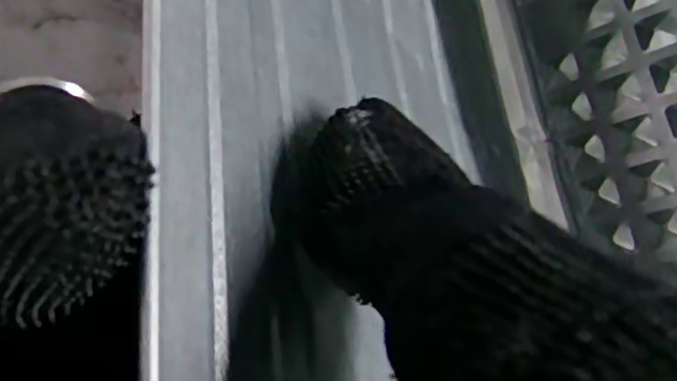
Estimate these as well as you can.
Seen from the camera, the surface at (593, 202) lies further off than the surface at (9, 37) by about seven inches.
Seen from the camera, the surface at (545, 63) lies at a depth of fourteen inches.
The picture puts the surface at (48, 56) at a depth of six inches.
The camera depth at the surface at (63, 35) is seven inches.
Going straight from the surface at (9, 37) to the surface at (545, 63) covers ten inches.
